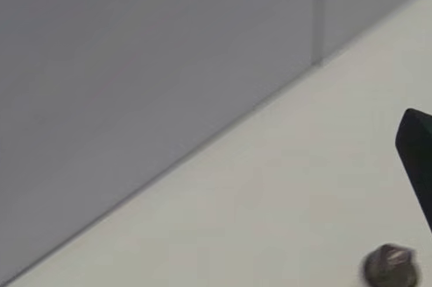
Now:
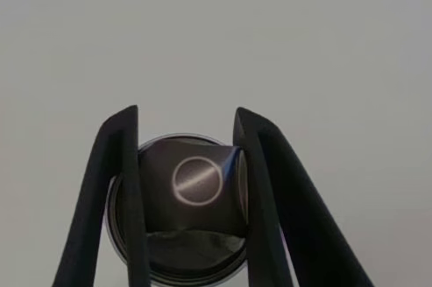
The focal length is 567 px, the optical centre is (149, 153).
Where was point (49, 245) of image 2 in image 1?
out of view
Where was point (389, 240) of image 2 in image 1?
out of view
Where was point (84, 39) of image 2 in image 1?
out of view
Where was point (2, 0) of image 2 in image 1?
out of view
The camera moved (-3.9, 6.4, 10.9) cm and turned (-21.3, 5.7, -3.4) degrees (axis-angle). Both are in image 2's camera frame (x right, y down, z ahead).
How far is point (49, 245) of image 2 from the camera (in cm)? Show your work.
In image 1: out of view, so can't triangulate
Depth ≈ 26.8 cm
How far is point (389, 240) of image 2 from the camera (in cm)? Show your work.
In image 1: out of view, so can't triangulate
Depth ≈ 25.1 cm
